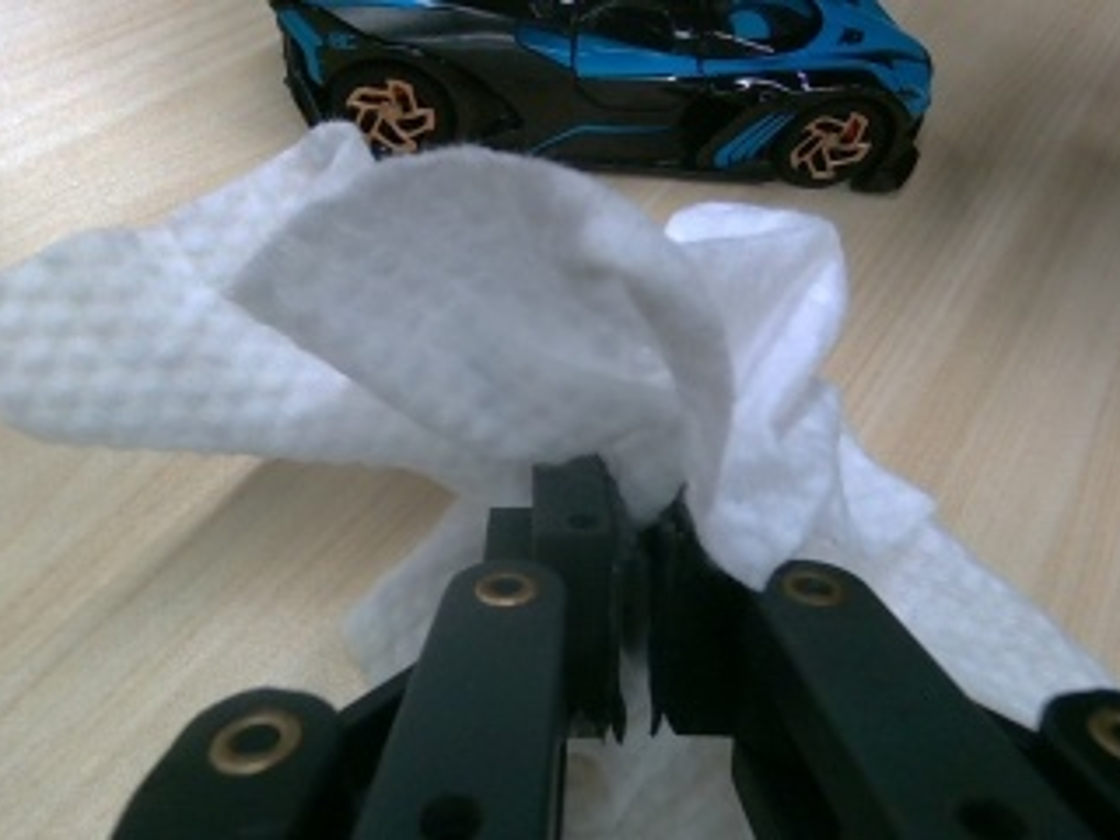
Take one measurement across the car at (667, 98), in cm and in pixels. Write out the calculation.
True size ~ 12.6 cm
Edge pixels: (295, 98), (929, 98)
Size in the image = 929 - 295 = 634 px
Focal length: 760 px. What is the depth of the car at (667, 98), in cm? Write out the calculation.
Depth = focal length * true size / size in the image = 760 * 12.6 / 634 = 15.1 cm
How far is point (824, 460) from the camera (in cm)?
8.7
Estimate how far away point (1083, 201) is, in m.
0.179
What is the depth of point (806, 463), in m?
0.086
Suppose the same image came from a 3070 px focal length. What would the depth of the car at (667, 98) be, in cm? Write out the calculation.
Depth = focal length * true size / size in the image = 3070 * 12.6 / 634 = 61.0 cm
